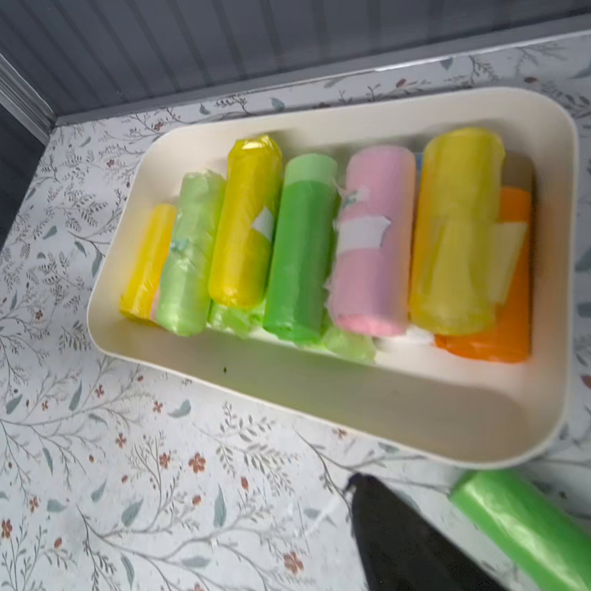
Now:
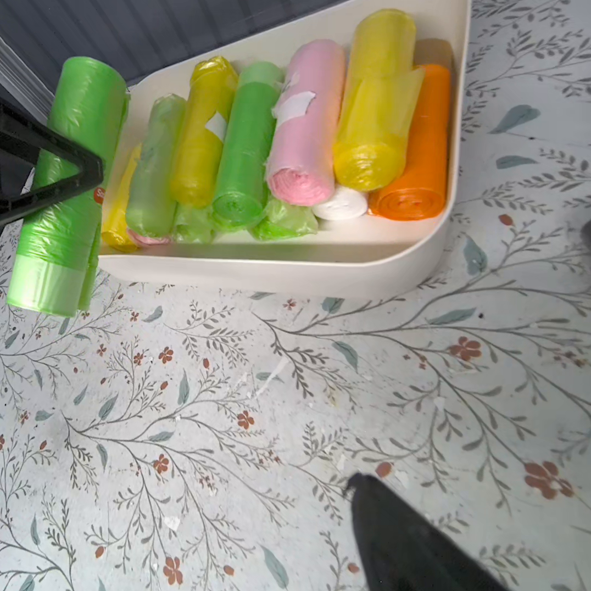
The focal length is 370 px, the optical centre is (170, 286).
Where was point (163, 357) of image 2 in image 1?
[194, 464]
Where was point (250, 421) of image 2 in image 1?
[299, 565]
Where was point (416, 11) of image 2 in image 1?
[498, 119]
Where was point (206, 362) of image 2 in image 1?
[244, 481]
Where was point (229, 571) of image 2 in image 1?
out of view
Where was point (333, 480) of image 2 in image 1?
out of view
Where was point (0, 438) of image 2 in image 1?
[6, 523]
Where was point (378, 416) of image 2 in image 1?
out of view
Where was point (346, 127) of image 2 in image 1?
[431, 276]
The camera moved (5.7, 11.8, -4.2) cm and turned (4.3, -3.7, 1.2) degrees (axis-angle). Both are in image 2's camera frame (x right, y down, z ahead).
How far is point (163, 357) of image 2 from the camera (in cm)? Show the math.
Match in image 1: (194, 464)
Lens distortion: small, but non-square pixels can throw off triangulation
Depth ~ 38.5 cm
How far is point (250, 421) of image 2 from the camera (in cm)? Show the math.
Match in image 1: (299, 565)
Lens distortion: small, but non-square pixels can throw off triangulation
Depth ~ 31.0 cm
